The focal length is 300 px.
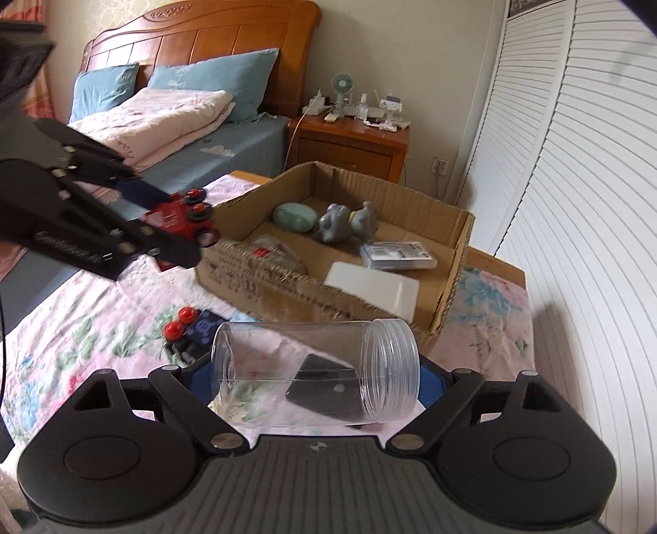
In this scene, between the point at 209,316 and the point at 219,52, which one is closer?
the point at 209,316

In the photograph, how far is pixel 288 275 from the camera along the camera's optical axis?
239 millimetres

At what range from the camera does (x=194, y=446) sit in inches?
2.18

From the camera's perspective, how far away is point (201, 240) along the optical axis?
0.609 ft

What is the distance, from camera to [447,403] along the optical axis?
7.1 cm

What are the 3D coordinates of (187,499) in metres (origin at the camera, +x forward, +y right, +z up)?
(0.038, -0.022, -0.036)

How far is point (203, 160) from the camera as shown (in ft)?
2.67

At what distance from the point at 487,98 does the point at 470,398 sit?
1.51 metres

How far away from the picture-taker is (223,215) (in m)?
0.32

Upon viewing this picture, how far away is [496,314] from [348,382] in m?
0.30

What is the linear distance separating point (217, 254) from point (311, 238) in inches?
5.53

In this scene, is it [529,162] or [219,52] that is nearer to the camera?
[529,162]

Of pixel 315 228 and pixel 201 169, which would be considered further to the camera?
pixel 201 169

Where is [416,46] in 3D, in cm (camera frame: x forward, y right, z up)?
(104.1, 45.2, 108.3)

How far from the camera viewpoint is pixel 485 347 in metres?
0.29

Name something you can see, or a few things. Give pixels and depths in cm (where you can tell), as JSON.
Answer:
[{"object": "wooden nightstand", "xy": [349, 143], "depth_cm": 108.9}, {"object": "floral bedspread", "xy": [82, 328], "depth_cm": 26.3}, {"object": "clear plastic jar", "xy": [316, 365]}]

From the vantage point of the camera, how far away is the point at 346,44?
1.12 metres

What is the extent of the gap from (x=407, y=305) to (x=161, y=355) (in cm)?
23.1
